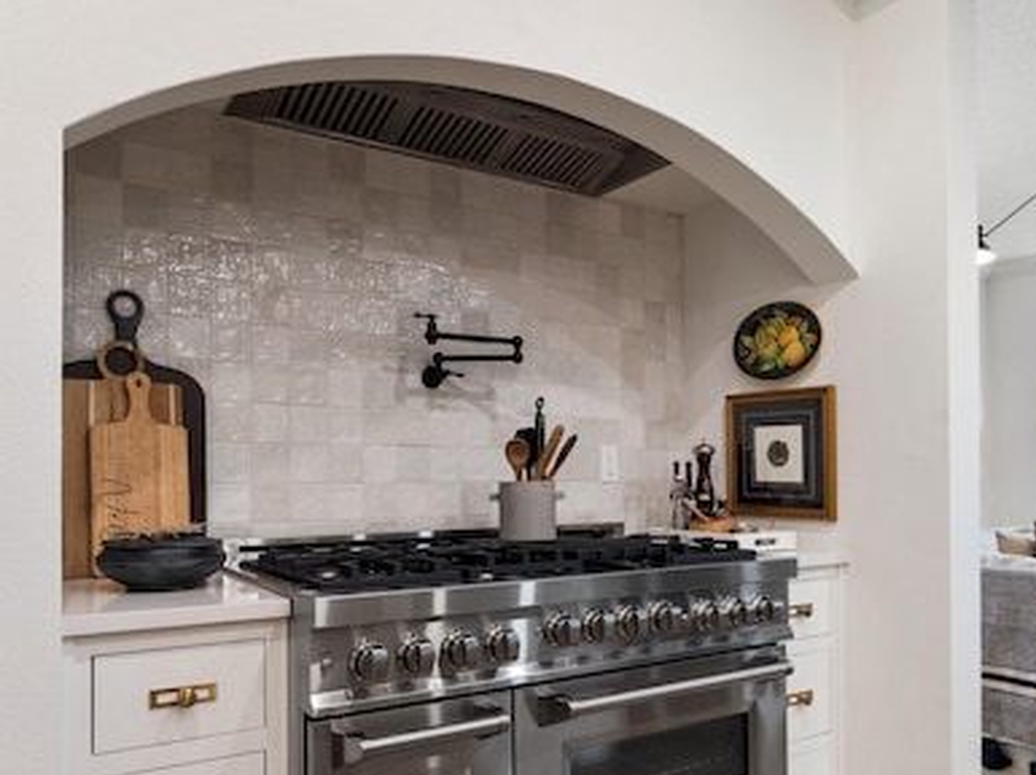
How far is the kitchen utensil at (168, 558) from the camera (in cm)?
152.7
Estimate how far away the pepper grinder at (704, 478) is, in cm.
267.0
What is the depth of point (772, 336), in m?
2.490
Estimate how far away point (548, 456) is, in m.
2.262
